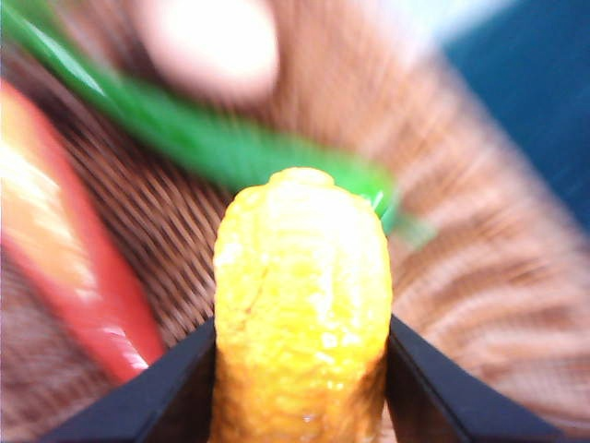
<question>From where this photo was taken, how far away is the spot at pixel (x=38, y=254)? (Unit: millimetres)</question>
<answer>158 millimetres</answer>
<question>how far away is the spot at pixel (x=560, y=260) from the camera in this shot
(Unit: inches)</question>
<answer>6.5 inches</answer>
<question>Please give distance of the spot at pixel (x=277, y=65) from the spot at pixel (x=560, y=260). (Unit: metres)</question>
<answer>0.141 metres</answer>
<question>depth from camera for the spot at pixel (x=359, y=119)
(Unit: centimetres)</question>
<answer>17.7 centimetres</answer>
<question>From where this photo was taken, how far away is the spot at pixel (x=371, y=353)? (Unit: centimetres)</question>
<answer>9.1 centimetres</answer>
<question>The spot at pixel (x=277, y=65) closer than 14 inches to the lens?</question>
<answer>Yes</answer>
